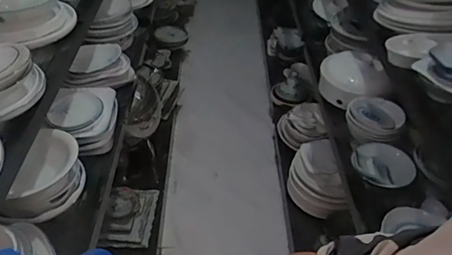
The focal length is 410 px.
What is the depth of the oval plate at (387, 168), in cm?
122.9
